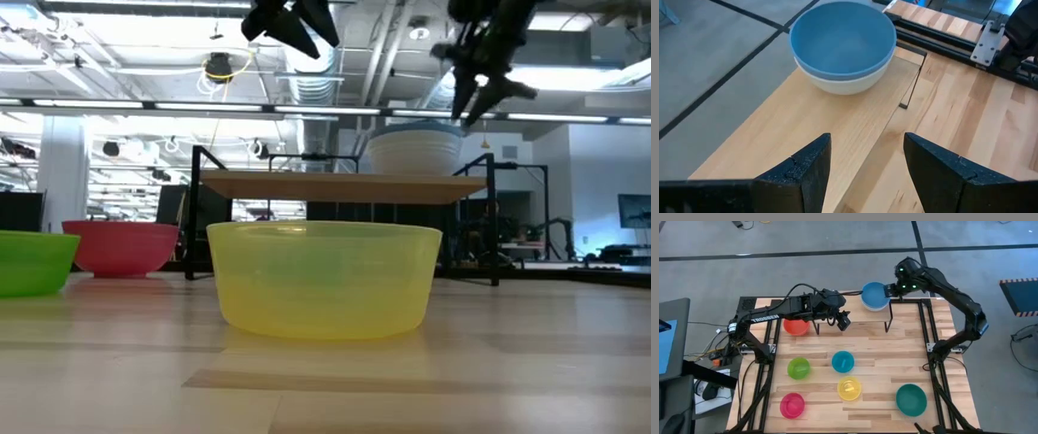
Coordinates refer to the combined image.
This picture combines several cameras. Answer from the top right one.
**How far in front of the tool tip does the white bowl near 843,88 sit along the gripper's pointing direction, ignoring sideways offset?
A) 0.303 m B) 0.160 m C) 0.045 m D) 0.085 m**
B

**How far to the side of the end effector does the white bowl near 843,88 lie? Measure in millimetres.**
Left 20 mm.

